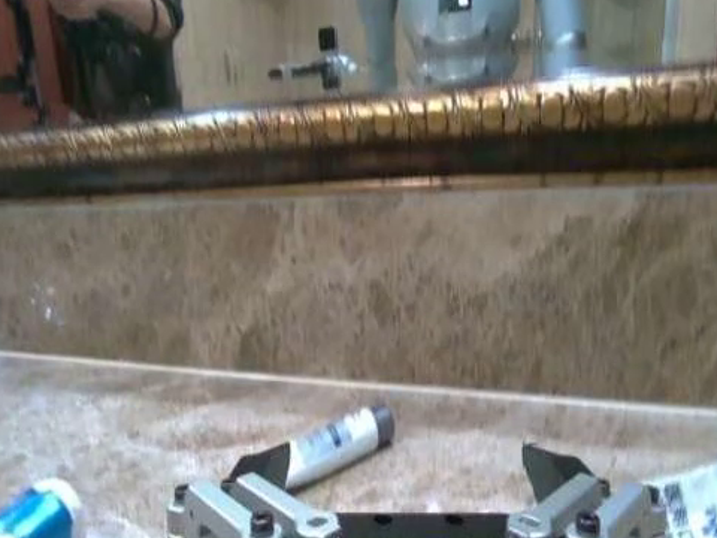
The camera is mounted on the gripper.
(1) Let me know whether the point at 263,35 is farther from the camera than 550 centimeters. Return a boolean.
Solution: False
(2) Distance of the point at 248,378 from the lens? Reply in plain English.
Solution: The estimated depth of the point at 248,378 from the camera is 44.5 centimeters.
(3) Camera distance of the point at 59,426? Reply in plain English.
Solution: The z-distance from the camera to the point at 59,426 is 40.9 centimeters.
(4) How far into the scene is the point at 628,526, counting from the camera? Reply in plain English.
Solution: From the lens, the point at 628,526 is about 13.2 centimeters away.
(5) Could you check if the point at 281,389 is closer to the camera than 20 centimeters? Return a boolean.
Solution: False
